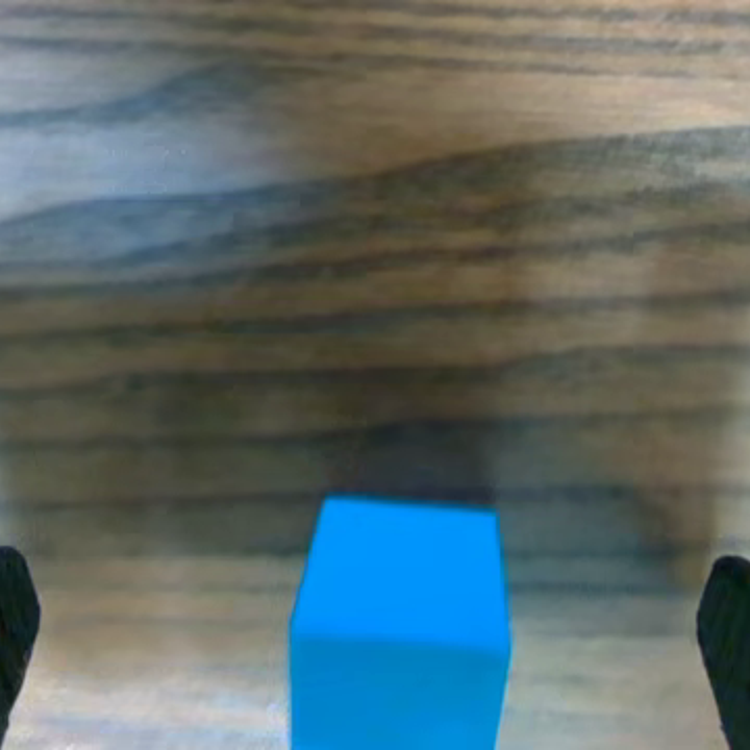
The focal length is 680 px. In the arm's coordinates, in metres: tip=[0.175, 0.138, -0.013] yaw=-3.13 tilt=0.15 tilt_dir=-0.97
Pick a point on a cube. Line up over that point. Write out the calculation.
Cube: pixel (398, 638)
Where the gripper would land: (365, 591)
Error right in the image ≈ 0.006 m
Error up in the image ≈ 0.009 m, ignoring height (the point only appears below the landing spot because of the viewpoint)
Image right, in the arm's axes = (cos(yaw), sin(yaw)) = (cos(-3.13), sin(-3.13)) = (-1.000, -0.012)
Image up, in the arm's axes = (-sin(yaw), cos(yaw)) = (0.012, -1.000)
Move = error right × image right + error up × image up = 0.006 × (-1.000, -0.012) + 0.009 × (0.012, -1.000) = (-0.006, -0.009) m
New position = tip + move = (0.175, 0.138) + (-0.006, -0.009) = (0.169, 0.129) m
Distance to move = √((-0.006)² + (-0.009)²) = 0.011 m
Lined up before moving (within 0.02 m)? 0.011 < 0.02, so yes
